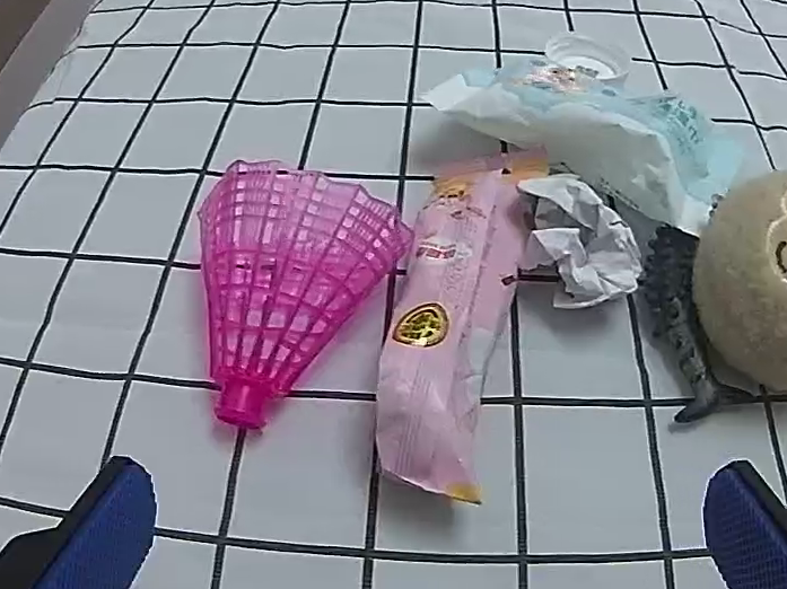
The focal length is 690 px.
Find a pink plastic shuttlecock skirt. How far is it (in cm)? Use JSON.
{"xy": [285, 293], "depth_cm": 18.4}
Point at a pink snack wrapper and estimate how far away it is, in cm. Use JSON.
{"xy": [444, 330], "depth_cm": 17.7}
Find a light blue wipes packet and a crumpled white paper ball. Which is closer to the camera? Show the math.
Light blue wipes packet: pixel (587, 125), depth: about 22.6 cm
Crumpled white paper ball: pixel (579, 239), depth: about 20.3 cm
Comparison: 20.3 < 22.6
Closer to the camera: crumpled white paper ball
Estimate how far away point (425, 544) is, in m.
0.166
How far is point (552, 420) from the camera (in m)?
0.190
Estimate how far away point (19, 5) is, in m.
1.136
